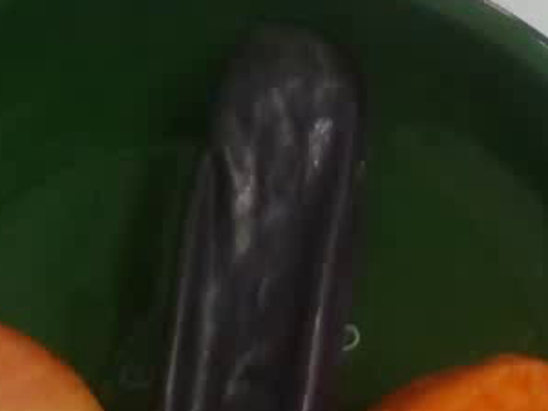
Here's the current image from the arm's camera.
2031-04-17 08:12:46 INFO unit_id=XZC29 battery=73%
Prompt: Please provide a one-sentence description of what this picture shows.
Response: The picture shows a dark, glossy, elongated object in front of a round green surface with a curved rim, with rounded orange shapes at the two lower corners.

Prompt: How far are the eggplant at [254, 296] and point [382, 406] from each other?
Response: ~0.033 m

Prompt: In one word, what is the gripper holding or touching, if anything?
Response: Unclear

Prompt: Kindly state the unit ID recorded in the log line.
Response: The unit ID is XZC29.

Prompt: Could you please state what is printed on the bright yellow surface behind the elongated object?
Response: The surface behind the elongated object is green, not yellow.

